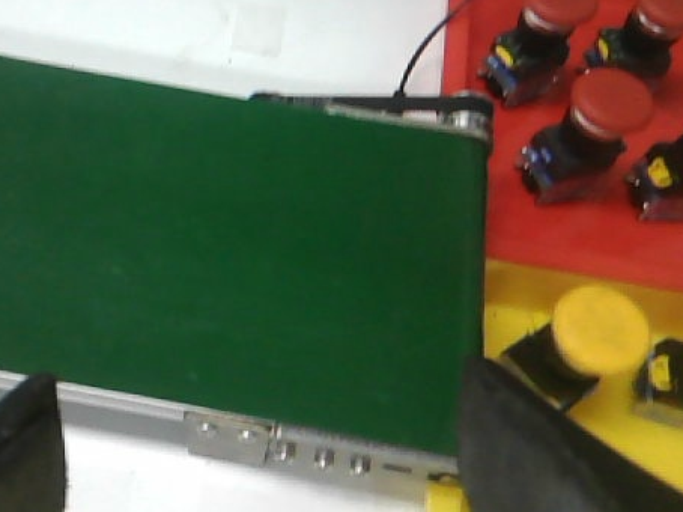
the way the yellow button at (599, 329) has to move sideways to be horizontally centred in the shot: left.
Considering only the image's vertical axis, the way the red tray at (596, 238) lies from the yellow button at (599, 329) is up.
The direction the red tray at (596, 238) must move sideways to be horizontally centred in the image is left.
